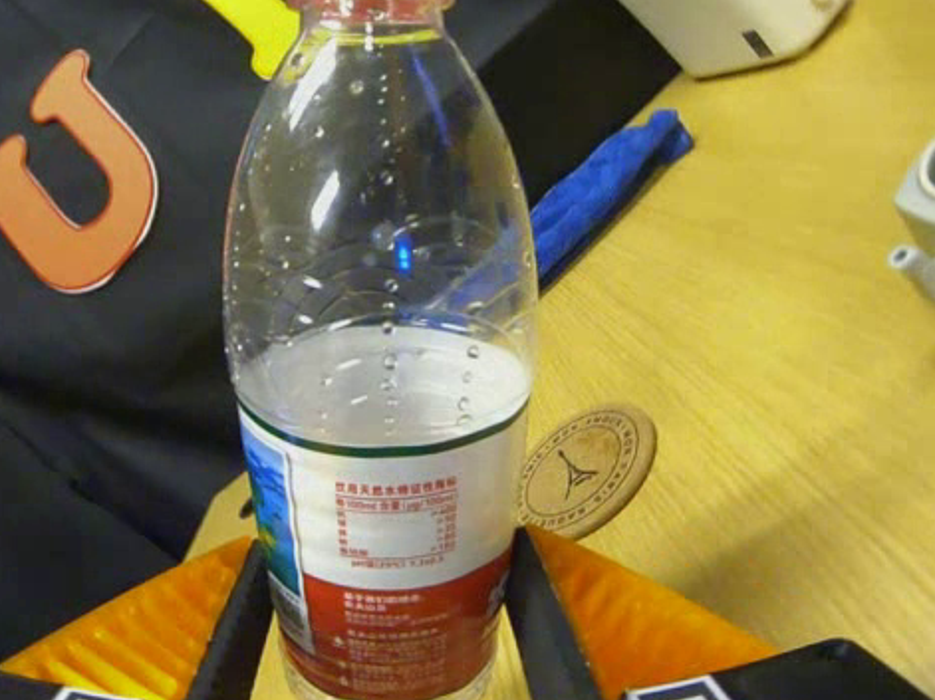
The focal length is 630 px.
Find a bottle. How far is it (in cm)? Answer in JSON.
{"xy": [376, 223], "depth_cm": 9.6}
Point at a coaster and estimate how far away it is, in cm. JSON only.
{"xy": [588, 466], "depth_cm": 29.0}
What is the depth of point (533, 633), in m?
0.10
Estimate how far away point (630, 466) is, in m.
0.27
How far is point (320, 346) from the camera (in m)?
0.10
